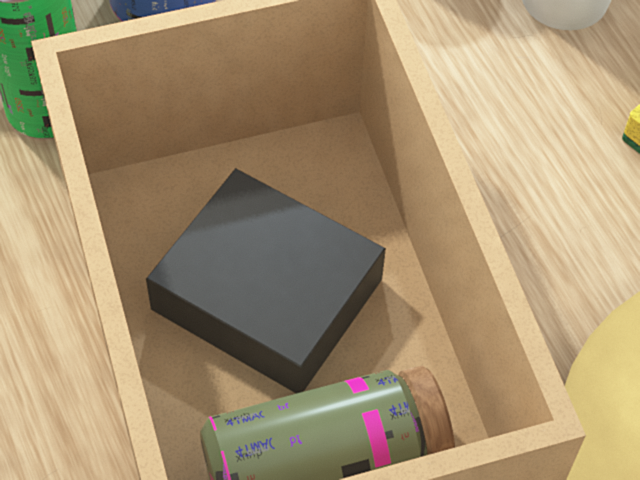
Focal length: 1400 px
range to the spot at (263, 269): 77.8 cm
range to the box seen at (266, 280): 77.5 cm
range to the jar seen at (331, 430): 70.2 cm
